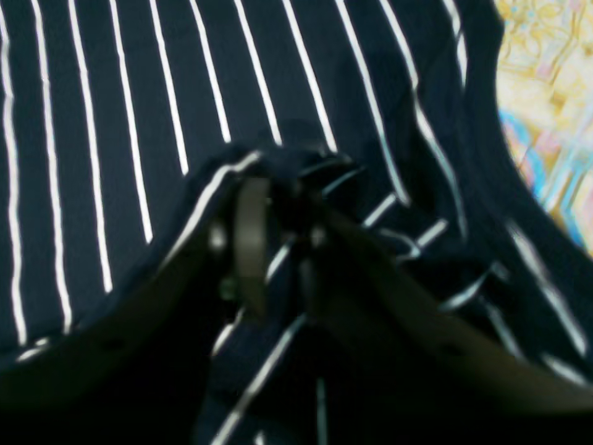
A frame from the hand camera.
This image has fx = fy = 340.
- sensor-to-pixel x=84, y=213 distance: 19 cm
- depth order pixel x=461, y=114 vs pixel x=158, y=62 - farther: pixel x=158, y=62
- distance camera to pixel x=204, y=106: 20 cm
